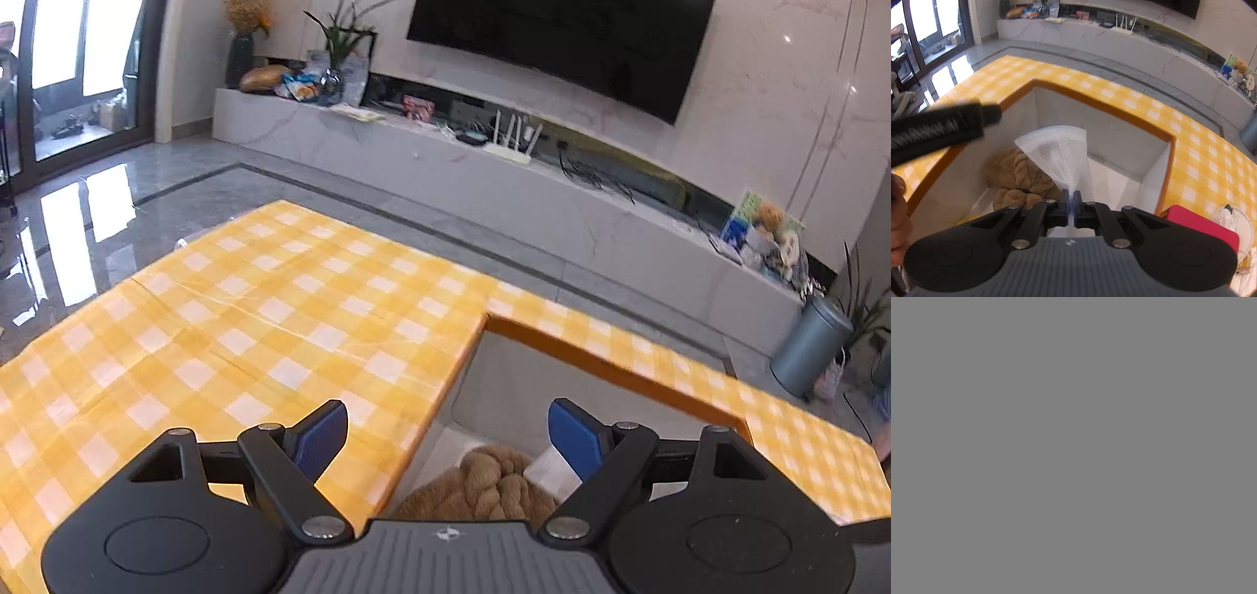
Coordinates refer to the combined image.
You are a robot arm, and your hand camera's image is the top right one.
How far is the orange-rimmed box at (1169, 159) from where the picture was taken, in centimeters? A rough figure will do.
Its depth is about 16 centimeters.
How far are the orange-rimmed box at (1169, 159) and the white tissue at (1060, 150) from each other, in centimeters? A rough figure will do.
About 12 centimeters.
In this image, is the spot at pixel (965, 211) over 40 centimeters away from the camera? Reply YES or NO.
NO.
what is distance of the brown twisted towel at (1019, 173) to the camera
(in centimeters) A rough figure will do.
Somewhere near 20 centimeters.
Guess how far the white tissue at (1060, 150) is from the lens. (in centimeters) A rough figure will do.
Somewhere near 15 centimeters.
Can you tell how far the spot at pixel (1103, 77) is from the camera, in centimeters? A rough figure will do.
It's 123 centimeters away.
